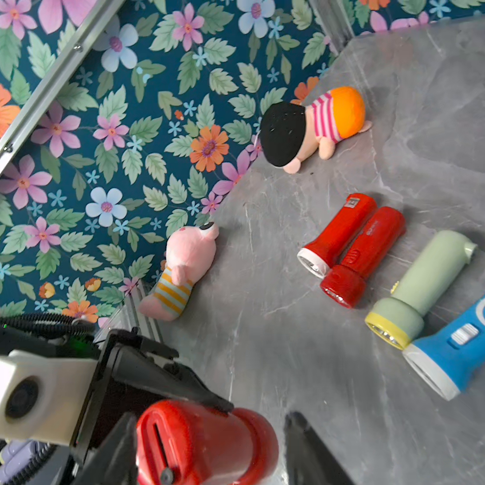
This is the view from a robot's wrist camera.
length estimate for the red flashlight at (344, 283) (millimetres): 122
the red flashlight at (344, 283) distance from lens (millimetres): 342
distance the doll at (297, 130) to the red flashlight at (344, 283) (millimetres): 269
